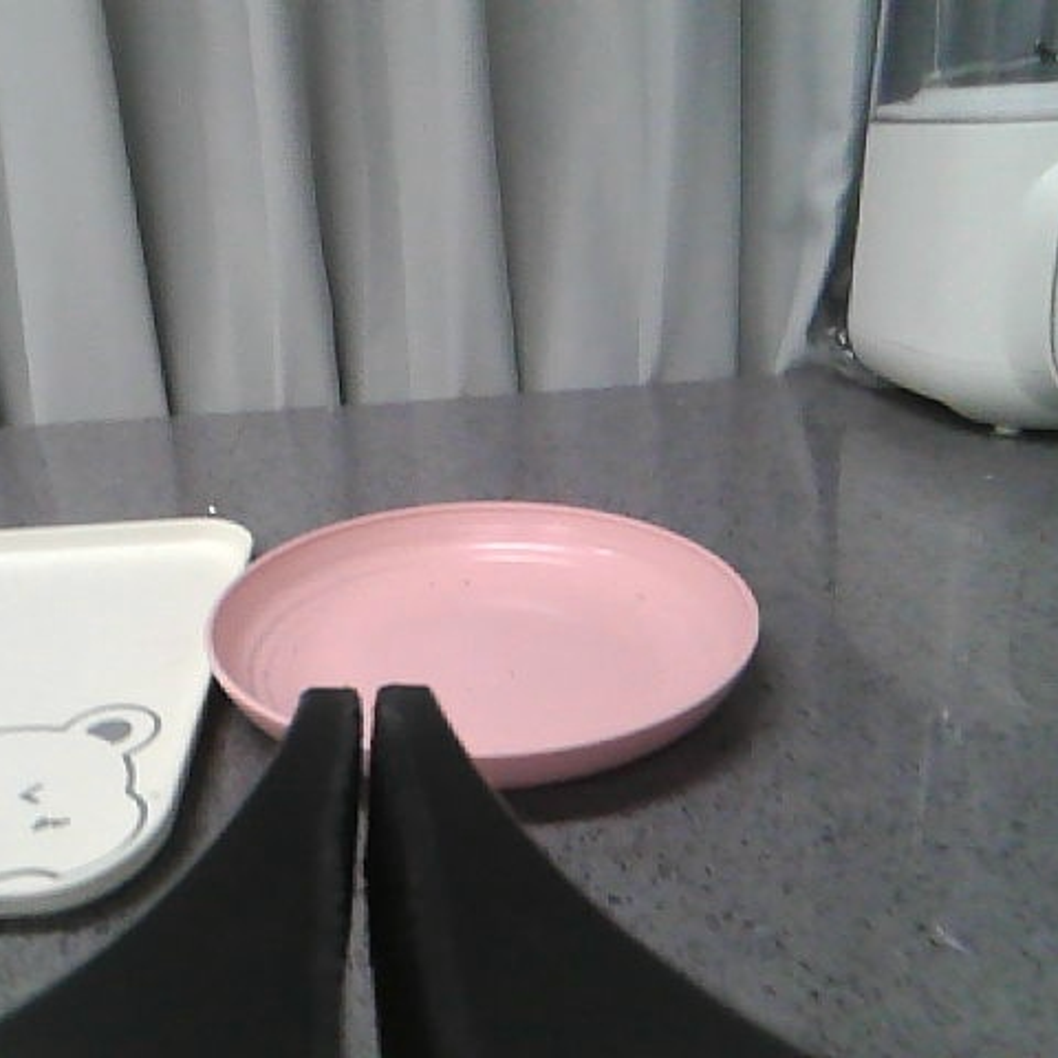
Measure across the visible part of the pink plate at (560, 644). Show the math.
Actual size ~ 18.5 cm
Edge pixels: (210, 644), (754, 644)
Size in pixels = 754 - 210 = 544 px
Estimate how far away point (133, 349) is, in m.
0.78
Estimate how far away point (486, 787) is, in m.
0.09
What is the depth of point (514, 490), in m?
0.59
